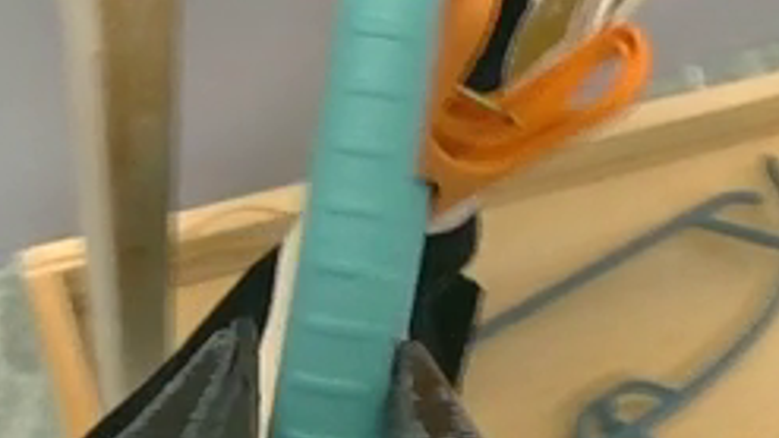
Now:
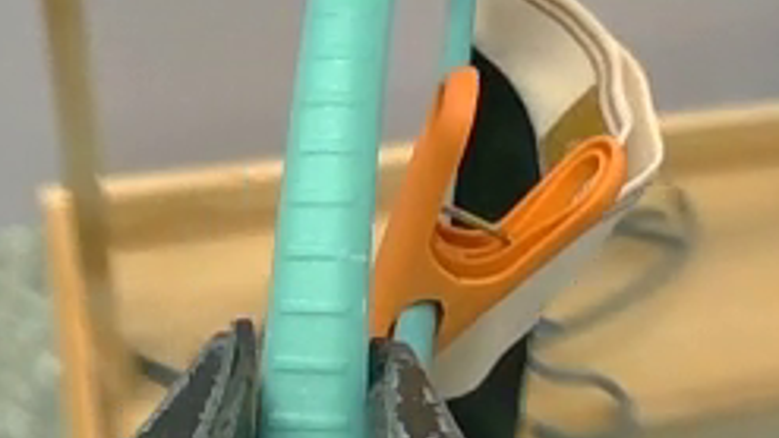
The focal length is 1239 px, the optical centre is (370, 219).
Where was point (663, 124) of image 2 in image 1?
[762, 86]
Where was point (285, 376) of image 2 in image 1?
moved
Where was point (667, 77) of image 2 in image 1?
[750, 6]
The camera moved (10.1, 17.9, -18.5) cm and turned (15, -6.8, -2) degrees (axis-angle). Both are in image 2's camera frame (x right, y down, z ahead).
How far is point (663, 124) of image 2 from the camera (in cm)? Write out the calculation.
Match in image 1: (762, 86)
Lens distortion: small
With the camera's turn undone = (762, 86) rotated by (-15, 6.8, 2) degrees = (934, 432)
Disparity in y = 432 - 124 = 308 px
Pixels from centre = 432 - 219 = 213 px
Depth = (focal length * move down - pixels from centre * move ahead) / disparity = (1239 * 17.9 - 213 * (-18.5)) / 308 = (22178.1 - (-3940.5)) / 308 = 26118.6 / 308 = 84.8 cm
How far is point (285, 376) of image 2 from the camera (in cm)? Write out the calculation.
Match in image 1: it moved, so can't triangulate
Depth: about 12.8 cm
